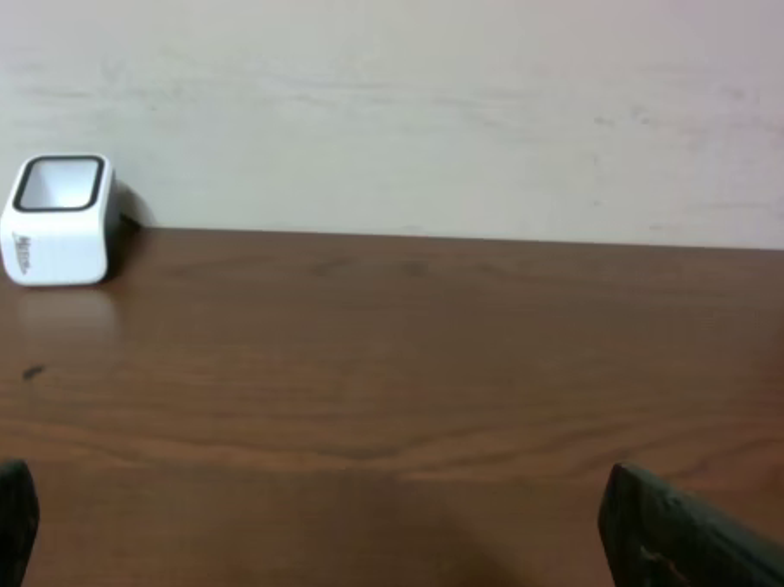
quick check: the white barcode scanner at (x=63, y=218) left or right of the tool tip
left
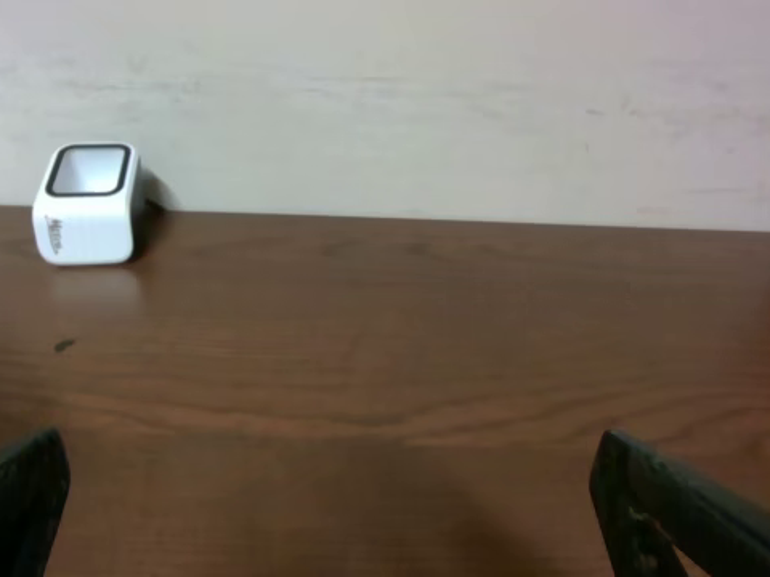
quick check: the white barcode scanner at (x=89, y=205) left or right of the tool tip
left
